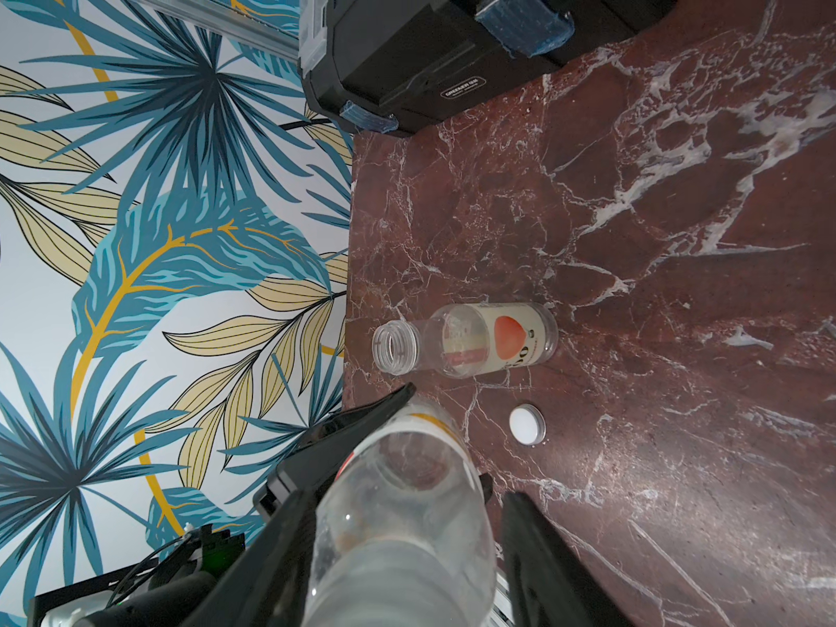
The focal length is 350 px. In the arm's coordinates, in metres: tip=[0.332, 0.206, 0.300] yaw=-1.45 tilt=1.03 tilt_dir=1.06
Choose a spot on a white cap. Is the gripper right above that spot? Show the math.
White cap: pixel (526, 419)
Going straight down, the gripper lands at: (716, 397)
Gap right in the picture ≈ -0.163 m
Gap up in the picture ≈ -0.044 m
Picture right, in the arm's axes = (cos(yaw), sin(yaw)) = (cos(-1.45), sin(-1.45)) = (0.121, -0.993)
Picture up, in the arm's axes = (-sin(yaw), cos(yaw)) = (0.993, 0.121)
Move = gap right · picture right + gap up · picture up = -0.163 · (0.121, -0.993) + (-0.044) · (0.993, 0.121) = (-0.063, 0.157) m
New position = tip + move = (0.332, 0.206) + (-0.063, 0.157) = (0.269, 0.363) m
Length of the move = √((-0.063)² + 0.157²) = 0.169 m
Lined up (within 0.02 m)? 0.169 ≥ 0.02, so no
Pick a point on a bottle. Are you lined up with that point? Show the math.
Bottle: pixel (477, 338)
Going straight down, the gripper lands at: (716, 397)
Gap right in the picture ≈ -0.131 m
Gap up in the picture ≈ 0.040 m
Picture right, in the arm's axes = (cos(yaw), sin(yaw)) = (cos(-1.45), sin(-1.45)) = (0.121, -0.993)
Picture up, in the arm's axes = (-sin(yaw), cos(yaw)) = (0.993, 0.121)
Move = gap right · picture right + gap up · picture up = -0.131 · (0.121, -0.993) + 0.040 · (0.993, 0.121) = (0.024, 0.135) m
New position = tip + move = (0.332, 0.206) + (0.024, 0.135) = (0.356, 0.341) m
Length of the move = √(0.024² + 0.135²) = 0.137 m
Lined up (within 0.02 m)? 0.137 ≥ 0.02, so no
